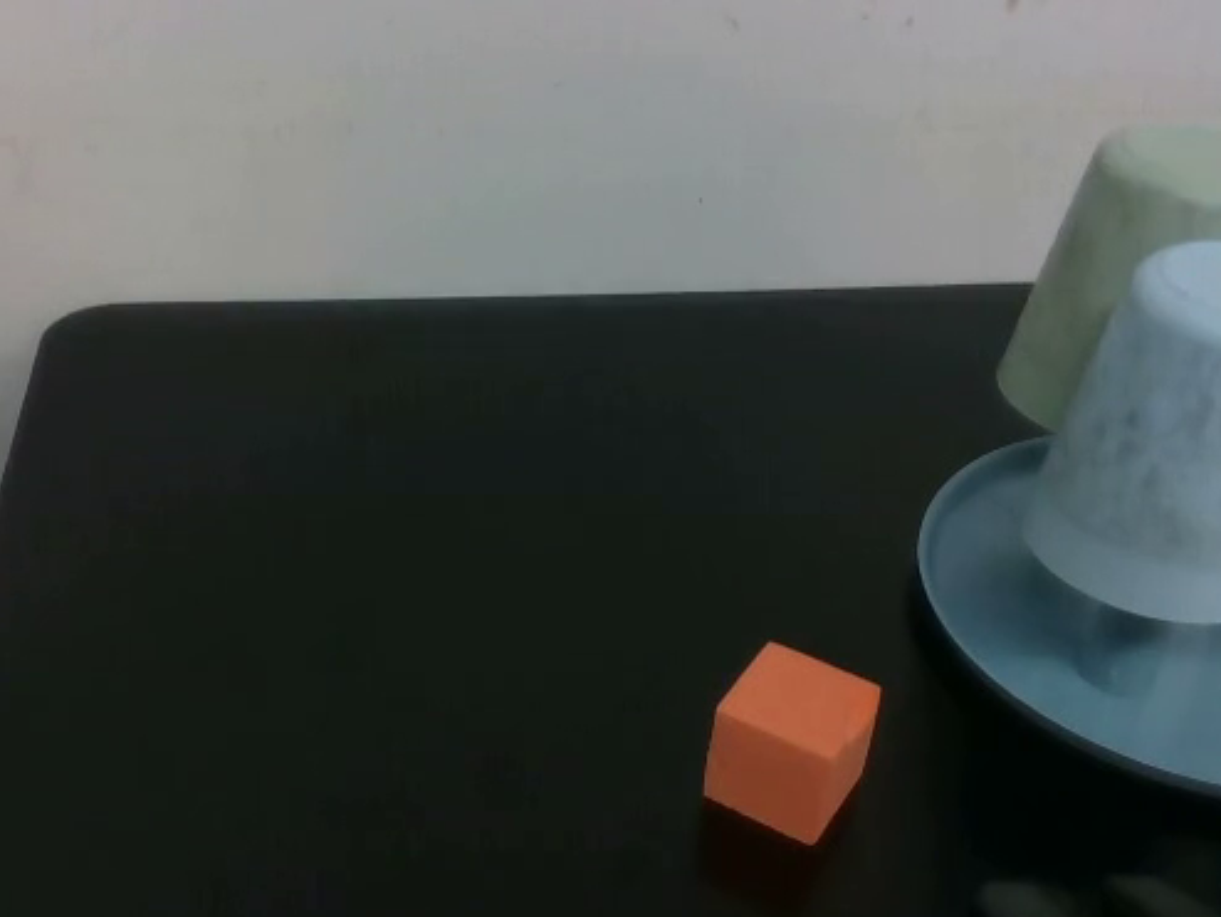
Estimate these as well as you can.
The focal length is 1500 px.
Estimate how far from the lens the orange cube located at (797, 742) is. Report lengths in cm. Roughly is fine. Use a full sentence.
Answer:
The orange cube located at (797, 742) has a depth from the camera of 42cm.
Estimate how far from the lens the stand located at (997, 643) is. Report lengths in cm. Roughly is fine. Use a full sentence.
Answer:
The stand located at (997, 643) has a depth from the camera of 50cm.
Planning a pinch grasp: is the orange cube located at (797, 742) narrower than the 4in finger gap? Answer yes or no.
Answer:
Yes.
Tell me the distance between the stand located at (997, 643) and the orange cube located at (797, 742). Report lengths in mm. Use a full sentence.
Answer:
In the real scene, the stand located at (997, 643) and the orange cube located at (797, 742) are separated by 117mm, point to point.
